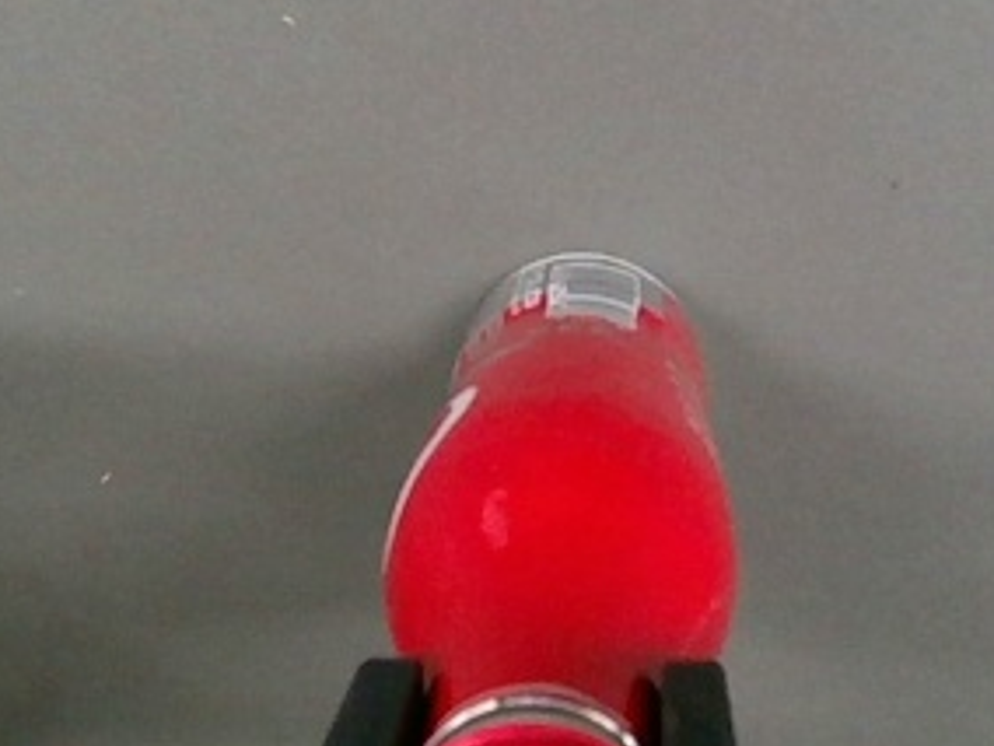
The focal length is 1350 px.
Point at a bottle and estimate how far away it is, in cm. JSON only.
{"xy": [565, 562], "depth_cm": 15.5}
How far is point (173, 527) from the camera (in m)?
0.31
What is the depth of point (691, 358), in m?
0.25
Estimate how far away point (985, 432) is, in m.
0.31
